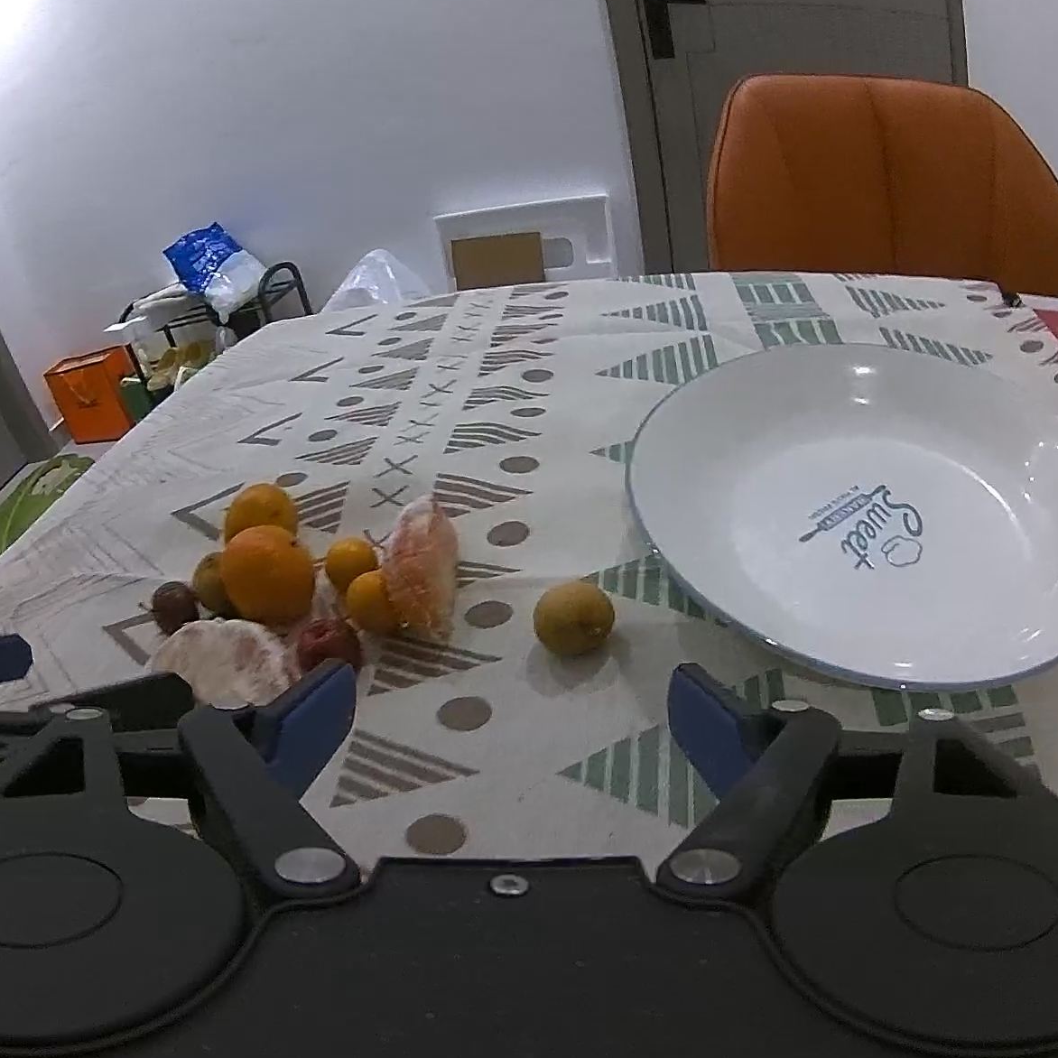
<question>How much is the width of the yellow-green fruit seen at (572, 613)?</question>
<answer>2.8 cm</answer>
<question>From where this photo was taken, how far away is the white plate?</question>
<answer>24.7 cm</answer>
